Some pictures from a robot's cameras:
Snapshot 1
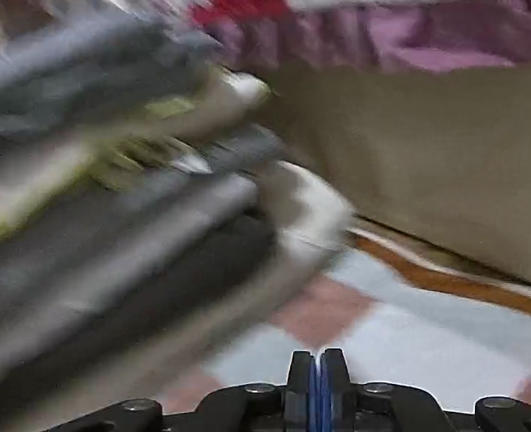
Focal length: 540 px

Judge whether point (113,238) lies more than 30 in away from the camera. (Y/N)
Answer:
N
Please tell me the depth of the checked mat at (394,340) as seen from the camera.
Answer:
approx. 14.5 in
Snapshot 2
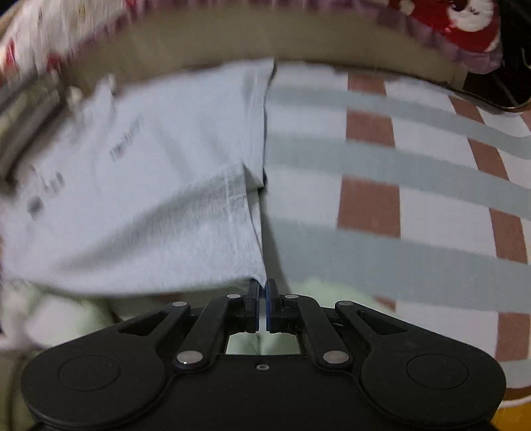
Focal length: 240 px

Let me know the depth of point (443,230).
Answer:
approx. 8.3 in
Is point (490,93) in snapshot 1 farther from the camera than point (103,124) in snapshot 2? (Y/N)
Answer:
N
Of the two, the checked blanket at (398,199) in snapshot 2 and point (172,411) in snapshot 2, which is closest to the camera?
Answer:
point (172,411) in snapshot 2
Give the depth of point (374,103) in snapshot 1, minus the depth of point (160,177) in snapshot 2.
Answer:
3.4 in
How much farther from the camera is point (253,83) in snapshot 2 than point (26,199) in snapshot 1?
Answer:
2.7 in
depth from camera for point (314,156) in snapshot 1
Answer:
approx. 20.1 in
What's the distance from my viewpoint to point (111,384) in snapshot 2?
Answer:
approx. 1.7 in
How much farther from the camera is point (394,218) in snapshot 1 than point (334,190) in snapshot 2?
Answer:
7.6 in
